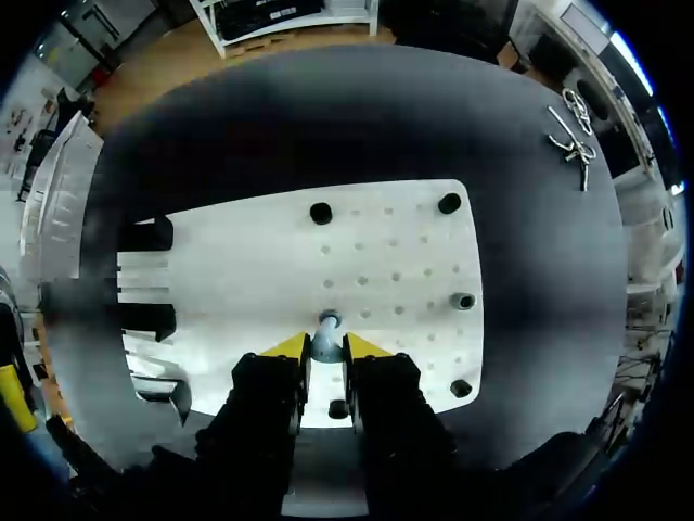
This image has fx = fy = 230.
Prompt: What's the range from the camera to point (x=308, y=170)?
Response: The camera is 5.9 inches from point (x=308, y=170).

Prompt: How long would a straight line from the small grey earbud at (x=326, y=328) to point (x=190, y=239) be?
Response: 4.6 inches

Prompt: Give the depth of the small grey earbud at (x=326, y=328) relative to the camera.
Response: Looks like 3.9 inches.

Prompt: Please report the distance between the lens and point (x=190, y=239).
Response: It's 5.6 inches away.

